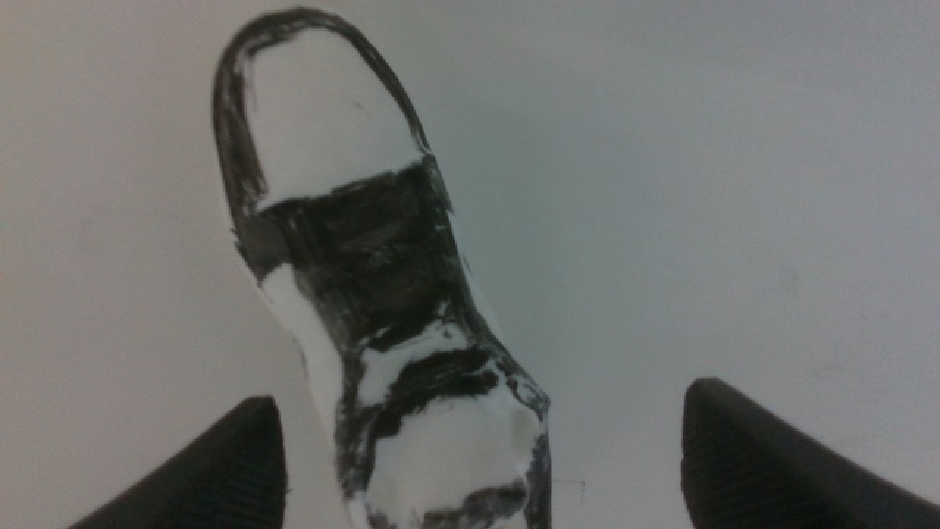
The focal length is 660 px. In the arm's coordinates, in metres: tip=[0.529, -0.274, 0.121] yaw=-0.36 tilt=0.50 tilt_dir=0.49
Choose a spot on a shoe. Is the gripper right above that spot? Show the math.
Shoe: at (369, 294)
Spot straight below the gripper: (475, 413)
Gap right in the picture ~ -0.018 m
Gap up in the picture ~ 0.024 m
Picture right, in the arm's axes = (cos(yaw), sin(yaw)) = (cos(-0.36), sin(-0.36)) = (0.936, -0.352)
Picture up, in the arm's axes = (-sin(yaw), cos(yaw)) = (0.352, 0.936)
Move = gap right * picture right + gap up * picture up = -0.018 * (0.936, -0.352) + 0.024 * (0.352, 0.936) = (-0.008, 0.029) m
Target = tip + move = (0.529, -0.274) + (-0.008, 0.029) = (0.521, -0.245) m
Distance to move = sqrt((-0.008)**2 + 0.029**2) = 0.030 m
Lined up (within 0.02 m)? 0.030 >= 0.02, so no
